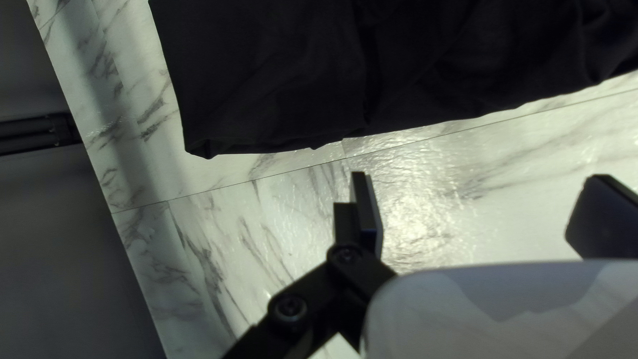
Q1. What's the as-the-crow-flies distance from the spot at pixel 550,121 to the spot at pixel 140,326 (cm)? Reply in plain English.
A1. Best guess: 68.8 cm.

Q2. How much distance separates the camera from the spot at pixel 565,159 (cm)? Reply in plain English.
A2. Estimated at 26.7 cm.

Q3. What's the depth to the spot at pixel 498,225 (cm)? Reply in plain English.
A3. It's about 30.5 cm away.

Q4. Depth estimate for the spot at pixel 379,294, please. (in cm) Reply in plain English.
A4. Approximately 7.7 cm.

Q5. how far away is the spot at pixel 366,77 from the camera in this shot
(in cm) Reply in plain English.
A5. Looks like 29.3 cm.

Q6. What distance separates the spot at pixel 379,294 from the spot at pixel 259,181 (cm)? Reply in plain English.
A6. Close to 36.0 cm.

